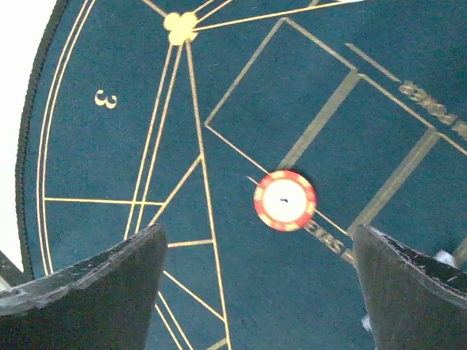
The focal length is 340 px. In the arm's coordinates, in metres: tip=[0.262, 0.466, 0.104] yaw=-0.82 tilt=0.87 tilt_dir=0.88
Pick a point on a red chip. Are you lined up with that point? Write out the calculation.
Red chip: pixel (284, 200)
Spot straight below the gripper: (277, 213)
Error right in the picture ≈ 0.004 m
Error up in the picture ≈ 0.009 m
Picture right, in the arm's axes = (cos(yaw), sin(yaw)) = (cos(-0.82), sin(-0.82)) = (0.682, -0.731)
Picture up, in the arm's axes = (-sin(yaw), cos(yaw)) = (0.731, 0.682)
Move = error right · picture right + error up · picture up = 0.004 · (0.682, -0.731) + 0.009 · (0.731, 0.682) = (0.009, 0.003) m
Target = tip + move = (0.262, 0.466) + (0.009, 0.003) = (0.271, 0.469) m
Distance to move = √(0.009² + 0.003²) = 0.009 m
Lined up (within 0.02 m)? 0.009 < 0.02, so yes
